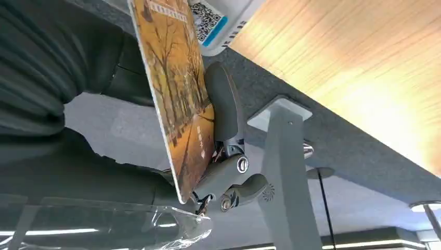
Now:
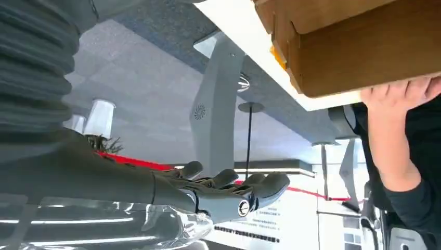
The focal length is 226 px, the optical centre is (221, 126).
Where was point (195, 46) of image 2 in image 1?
[249, 122]
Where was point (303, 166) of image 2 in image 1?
[405, 235]
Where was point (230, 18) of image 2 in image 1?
[336, 88]
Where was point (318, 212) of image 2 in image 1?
out of view
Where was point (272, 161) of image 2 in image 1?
[359, 233]
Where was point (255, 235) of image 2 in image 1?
out of view
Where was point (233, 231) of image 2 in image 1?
out of view
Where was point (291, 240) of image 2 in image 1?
out of view
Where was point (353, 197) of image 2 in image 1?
out of view
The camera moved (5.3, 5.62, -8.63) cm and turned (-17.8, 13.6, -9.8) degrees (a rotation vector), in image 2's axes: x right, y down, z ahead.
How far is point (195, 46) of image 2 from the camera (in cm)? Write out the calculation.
Match in image 1: (249, 122)
Lens distortion: small
Without the rotation = (249, 122) rotated by (17.8, -13.6, 9.8) degrees = (202, 50)
Shift in x = 202 − 195 = 7 px, too small to triangulate
Depth ≈ 155.5 cm
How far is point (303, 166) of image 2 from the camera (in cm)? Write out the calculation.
Match in image 1: (405, 235)
Lens distortion: small
Without the rotation = (405, 235) rotated by (17.8, -13.6, 9.8) degrees = (306, 168)
Shift in x = 306 − 303 = 3 px, too small to triangulate
Depth ≈ 496.7 cm
